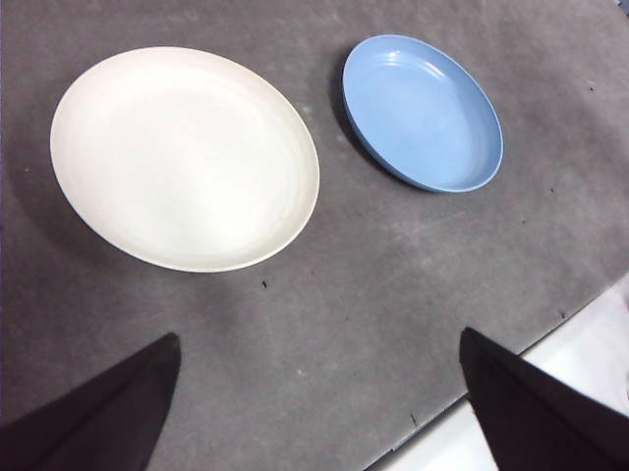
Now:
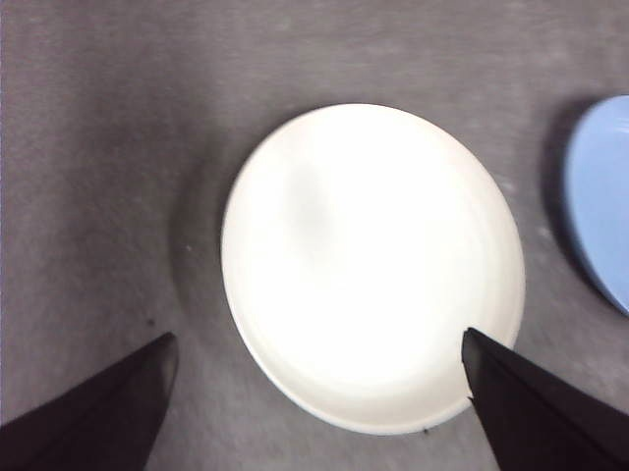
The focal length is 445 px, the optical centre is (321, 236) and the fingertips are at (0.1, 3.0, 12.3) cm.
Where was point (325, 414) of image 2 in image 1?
[170, 265]
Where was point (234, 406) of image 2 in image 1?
[86, 284]
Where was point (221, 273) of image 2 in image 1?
[60, 186]
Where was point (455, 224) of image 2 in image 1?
[264, 135]
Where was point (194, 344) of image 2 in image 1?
[42, 240]
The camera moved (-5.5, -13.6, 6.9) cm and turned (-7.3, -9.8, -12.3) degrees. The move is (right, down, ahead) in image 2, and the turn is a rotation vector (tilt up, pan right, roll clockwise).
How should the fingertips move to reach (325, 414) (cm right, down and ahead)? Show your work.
Match in image 1: (170, 265)
Lens distortion: small
Without the rotation = (170, 265) rotated by (7.3, 9.8, 12.3) degrees = (253, 185)
Shift in y = 185 − 414 = -229 px
Pixels from centre = 185 − 236 = -51 px
Depth = (focal length × move down − pixels from centre × move ahead) ÷ shift = (445 × (-13.6) − (-51) × 6.9) ÷ (-229) = (-6052 − (-351.9)) ÷ (-229) = -5700.1 ÷ (-229) = 24.9 cm
Right of the camera = (x − centre x) × depth ÷ focal length = (325 − 321) × 24.9 ÷ 445 = 0.2 cm
Down from the camera = (y − centre y) × depth ÷ focal length = (414 − 236) × 24.9 ÷ 445 = 10.0 cm
From the fingertips = (right, down, depth) − fingertips = (0.2, 10.0, 24.9) − (0.1, 3.0, 12.3) = (0.1, 7.0, 12.6) cm
Between the fingers? no
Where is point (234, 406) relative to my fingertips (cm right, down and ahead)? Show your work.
Match in image 1: (86, 284)
Lens distortion: small
Without the rotation = (86, 284) rotated by (7.3, 9.8, 12.3) degrees = (177, 186)
Shift in y = 186 − 406 = -220 px
Pixels from centre = 186 − 236 = -50 px
Depth = (focal length × move down − pixels from centre × move ahead) ÷ shift = (445 × (-13.6) − (-50) × 6.9) ÷ (-220) = (-6052 − (-345)) ÷ (-220) = -5707 ÷ (-220) = 25.9 cm
Right of the camera = (x − centre x) × depth ÷ focal length = (234 − 321) × 25.9 ÷ 445 = -5.1 cm
Down from the camera = (y − centre y) × depth ÷ focal length = (406 − 236) × 25.9 ÷ 445 = 9.9 cm
From the fingertips = (right, down, depth) − fingertips = (-5.1, 9.9, 25.9) − (0.1, 3.0, 12.3) = (-5.2, 6.9, 13.6) cm
Between the fingers? no
